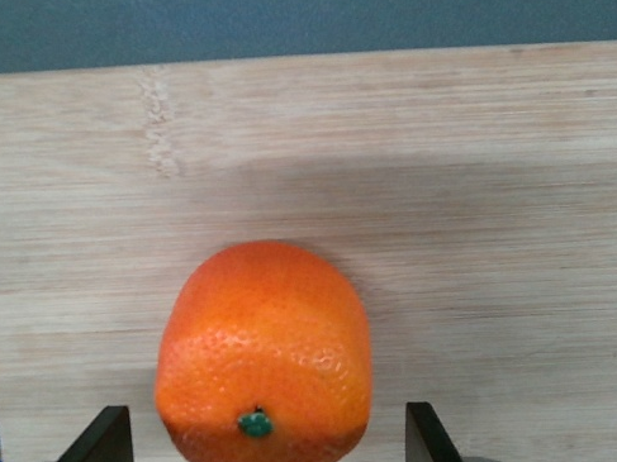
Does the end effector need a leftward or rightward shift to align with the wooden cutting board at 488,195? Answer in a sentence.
To center on the wooden cutting board at 488,195, the arm must translate right.
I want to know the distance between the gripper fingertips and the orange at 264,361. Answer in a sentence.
From the fingertips, the distance to the orange at 264,361 comes to 2 in.
